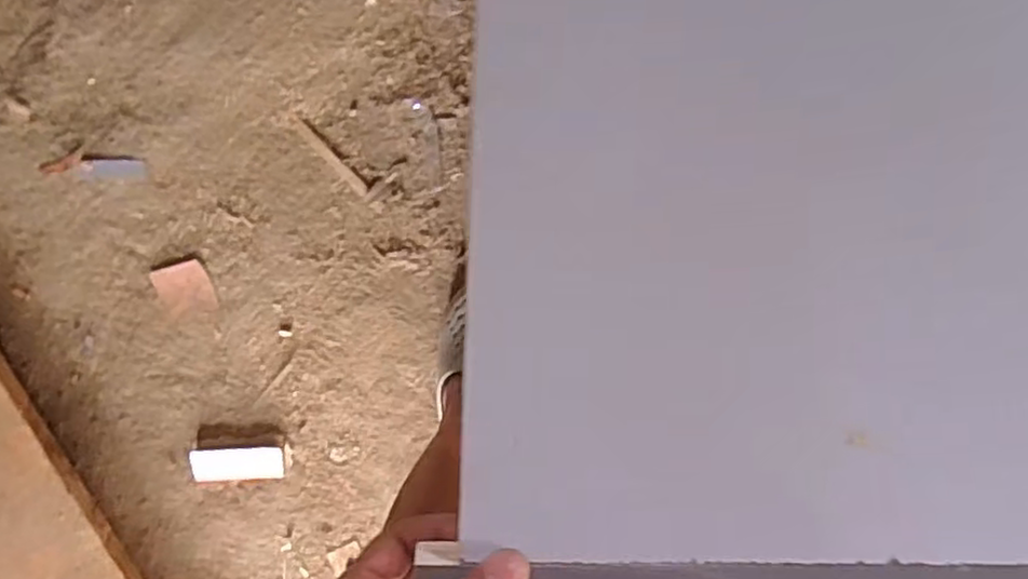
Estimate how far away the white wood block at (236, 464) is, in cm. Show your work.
Edge pixels: (190, 467), (284, 461)
True size ≈ 15.6 cm
Size in pixels = √((284 − 190)² + (467 − 461)²) = 94 px
Focal length ≈ 750 px
Distance from the camera = focal length × true size / size in pixels = 750 × 15.6 / 94 = 124.5 cm
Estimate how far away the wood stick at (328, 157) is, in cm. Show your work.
Edge pixels: (290, 116), (367, 195)
True size ≈ 17.5 cm
Size in pixels = √((367 − 290)² + (195 − 116)²) = 110 px
Distance from the camera = focal length × true size / size in pixels = 750 × 17.5 / 110 = 119.3 cm
